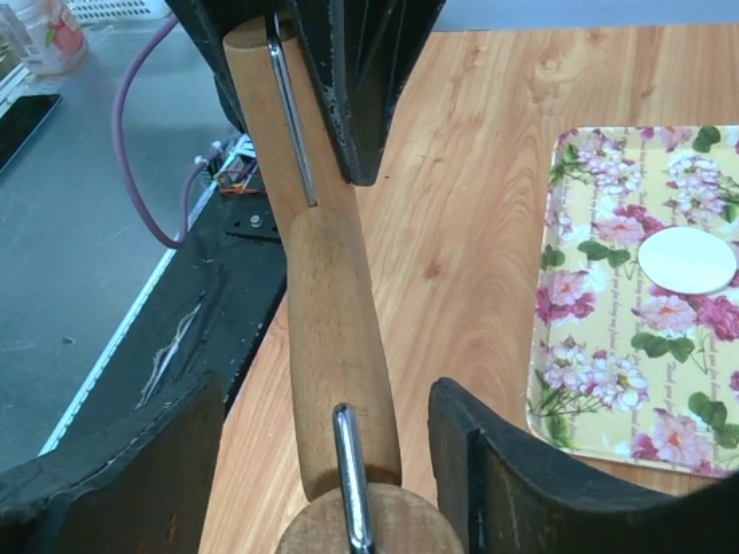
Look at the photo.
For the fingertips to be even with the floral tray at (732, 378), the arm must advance 11.5 cm.
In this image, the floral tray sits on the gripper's right.
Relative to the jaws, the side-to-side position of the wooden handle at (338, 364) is 0.4 cm to the right.
